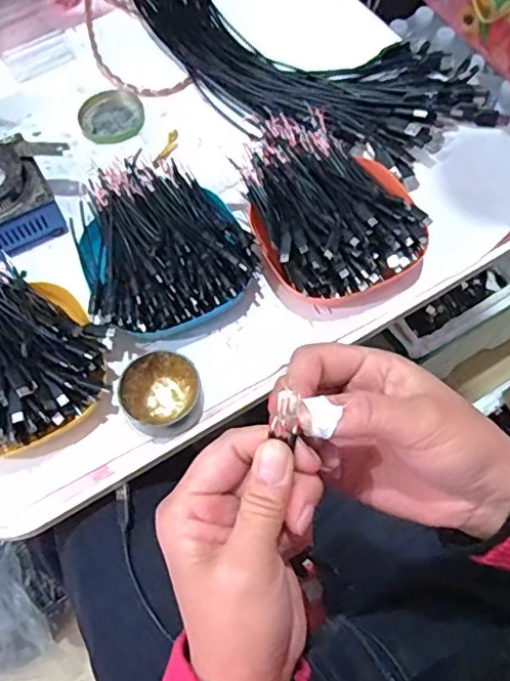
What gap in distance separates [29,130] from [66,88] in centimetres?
7.0

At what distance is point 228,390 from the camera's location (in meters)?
0.474

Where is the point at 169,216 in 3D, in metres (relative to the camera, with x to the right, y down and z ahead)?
(-0.073, -0.105, 0.510)

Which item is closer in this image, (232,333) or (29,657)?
(232,333)

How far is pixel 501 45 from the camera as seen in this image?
3.272ft

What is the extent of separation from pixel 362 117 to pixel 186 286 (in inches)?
10.21

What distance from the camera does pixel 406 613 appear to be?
1.379 feet

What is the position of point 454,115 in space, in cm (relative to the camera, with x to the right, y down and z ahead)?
(19.2, -21.6, 58.7)

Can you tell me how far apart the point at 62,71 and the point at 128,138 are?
0.128 m

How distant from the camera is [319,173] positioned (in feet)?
1.681

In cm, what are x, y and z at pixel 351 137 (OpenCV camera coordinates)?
(9.3, -19.5, 58.6)

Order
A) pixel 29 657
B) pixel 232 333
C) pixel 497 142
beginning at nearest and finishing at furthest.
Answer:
pixel 232 333
pixel 497 142
pixel 29 657

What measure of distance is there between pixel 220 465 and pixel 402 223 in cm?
29.7

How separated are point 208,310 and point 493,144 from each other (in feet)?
1.070

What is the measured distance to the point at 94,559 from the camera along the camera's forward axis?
0.477m

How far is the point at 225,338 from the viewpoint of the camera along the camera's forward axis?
0.504 meters

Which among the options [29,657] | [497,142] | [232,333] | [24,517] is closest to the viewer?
[24,517]

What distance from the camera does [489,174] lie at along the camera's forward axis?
0.573 meters

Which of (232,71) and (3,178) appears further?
(232,71)

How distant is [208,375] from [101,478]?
0.116 m

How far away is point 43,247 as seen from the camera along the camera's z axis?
0.555 m

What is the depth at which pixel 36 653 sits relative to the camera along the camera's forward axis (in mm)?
750

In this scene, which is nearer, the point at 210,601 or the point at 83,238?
the point at 210,601
